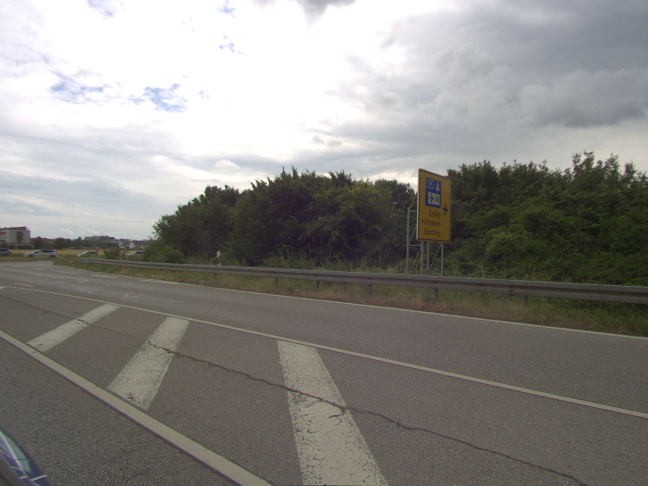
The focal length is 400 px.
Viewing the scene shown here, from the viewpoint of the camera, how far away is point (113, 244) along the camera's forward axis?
115ft

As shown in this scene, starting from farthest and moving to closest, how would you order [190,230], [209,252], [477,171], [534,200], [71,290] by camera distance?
[209,252]
[190,230]
[477,171]
[534,200]
[71,290]

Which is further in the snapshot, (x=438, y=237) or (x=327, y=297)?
(x=438, y=237)

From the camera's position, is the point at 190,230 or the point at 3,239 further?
the point at 3,239

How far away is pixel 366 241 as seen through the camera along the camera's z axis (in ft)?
73.8

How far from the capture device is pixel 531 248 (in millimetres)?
16935

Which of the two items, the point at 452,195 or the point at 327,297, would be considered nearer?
the point at 327,297

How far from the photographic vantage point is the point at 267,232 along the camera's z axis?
24.0 meters

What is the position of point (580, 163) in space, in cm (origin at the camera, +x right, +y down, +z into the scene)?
(1342, -408, 2109)

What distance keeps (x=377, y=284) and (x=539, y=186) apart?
47.8 ft

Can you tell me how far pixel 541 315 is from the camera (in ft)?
26.3

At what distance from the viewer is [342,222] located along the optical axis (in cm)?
2358

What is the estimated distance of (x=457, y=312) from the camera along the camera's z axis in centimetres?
879

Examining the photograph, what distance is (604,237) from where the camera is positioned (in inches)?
648

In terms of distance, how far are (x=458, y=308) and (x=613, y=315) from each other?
2.84 meters

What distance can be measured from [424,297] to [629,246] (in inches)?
412

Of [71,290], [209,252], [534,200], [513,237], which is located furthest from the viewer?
[209,252]

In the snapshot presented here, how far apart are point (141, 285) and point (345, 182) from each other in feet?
55.2

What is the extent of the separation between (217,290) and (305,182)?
14.0m

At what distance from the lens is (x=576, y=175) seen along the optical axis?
21177mm

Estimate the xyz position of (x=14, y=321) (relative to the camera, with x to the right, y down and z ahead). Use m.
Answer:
(-6.27, 1.56, 8.23)

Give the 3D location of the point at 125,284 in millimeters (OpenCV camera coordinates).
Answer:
(-8486, 1697, 17293)

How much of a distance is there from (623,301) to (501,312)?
6.81 feet
